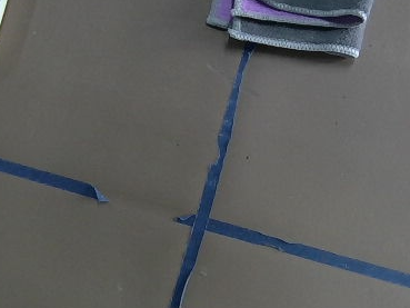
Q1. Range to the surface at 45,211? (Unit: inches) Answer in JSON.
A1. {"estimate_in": 16.0}

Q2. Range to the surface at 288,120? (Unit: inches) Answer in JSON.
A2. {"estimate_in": 15.5}

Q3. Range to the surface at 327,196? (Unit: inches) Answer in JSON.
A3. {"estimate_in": 15.4}

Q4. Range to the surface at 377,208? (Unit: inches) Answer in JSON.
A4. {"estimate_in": 15.2}

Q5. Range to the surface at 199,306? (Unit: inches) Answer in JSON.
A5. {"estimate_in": 15.5}

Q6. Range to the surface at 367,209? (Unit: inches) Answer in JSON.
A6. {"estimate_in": 15.2}

